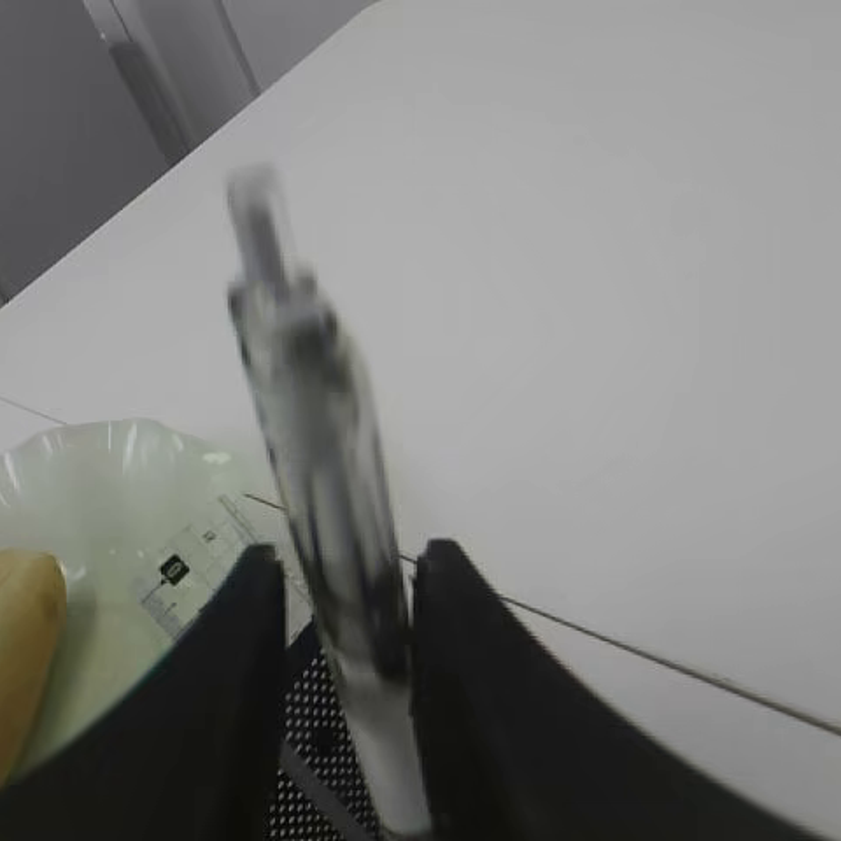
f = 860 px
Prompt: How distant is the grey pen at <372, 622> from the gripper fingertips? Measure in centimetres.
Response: 1.0 centimetres.

